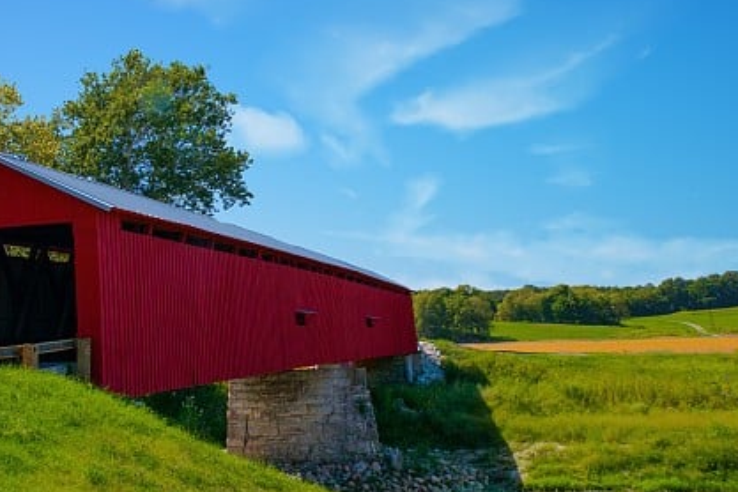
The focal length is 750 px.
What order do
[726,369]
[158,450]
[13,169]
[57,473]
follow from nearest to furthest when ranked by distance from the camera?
[57,473] → [158,450] → [13,169] → [726,369]

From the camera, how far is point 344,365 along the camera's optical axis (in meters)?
26.7

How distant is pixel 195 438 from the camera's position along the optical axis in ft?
44.7

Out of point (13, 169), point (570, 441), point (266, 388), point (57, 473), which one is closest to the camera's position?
point (57, 473)

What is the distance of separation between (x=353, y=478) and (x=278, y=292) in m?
7.47

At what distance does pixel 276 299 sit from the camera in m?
21.4

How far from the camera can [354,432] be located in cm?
2659

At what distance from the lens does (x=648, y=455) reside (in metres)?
28.6

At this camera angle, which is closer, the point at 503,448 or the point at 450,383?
the point at 503,448

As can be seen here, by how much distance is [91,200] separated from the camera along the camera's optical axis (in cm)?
1372

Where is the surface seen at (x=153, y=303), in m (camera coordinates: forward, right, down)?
(15.42, -4.59, 1.23)

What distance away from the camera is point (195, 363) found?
16838 mm

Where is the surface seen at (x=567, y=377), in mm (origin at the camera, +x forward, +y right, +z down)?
(37997, 9196, 6292)

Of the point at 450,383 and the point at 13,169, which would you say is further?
the point at 450,383

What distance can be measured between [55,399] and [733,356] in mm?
38306

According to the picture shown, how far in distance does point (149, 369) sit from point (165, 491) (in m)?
4.86

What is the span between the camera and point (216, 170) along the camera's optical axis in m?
41.4

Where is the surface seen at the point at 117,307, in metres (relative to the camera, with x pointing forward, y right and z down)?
(14.30, -4.99, 1.22)

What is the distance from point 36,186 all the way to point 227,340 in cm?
609

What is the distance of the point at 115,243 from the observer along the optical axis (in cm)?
1442

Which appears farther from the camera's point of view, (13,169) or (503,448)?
(503,448)

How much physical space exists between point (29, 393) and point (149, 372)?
3.82m

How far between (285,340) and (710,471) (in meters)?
15.6
